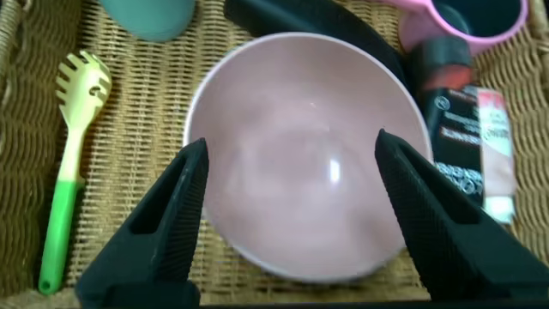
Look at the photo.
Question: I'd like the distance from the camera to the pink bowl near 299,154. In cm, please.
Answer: 23.9 cm

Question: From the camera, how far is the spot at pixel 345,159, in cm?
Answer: 23.3 cm

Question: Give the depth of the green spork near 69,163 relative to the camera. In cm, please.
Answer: 20.2 cm

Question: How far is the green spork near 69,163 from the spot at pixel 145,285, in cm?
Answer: 18.6 cm

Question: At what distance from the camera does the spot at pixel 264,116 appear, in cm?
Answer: 22.9 cm

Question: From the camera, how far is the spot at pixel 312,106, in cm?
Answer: 22.9 cm

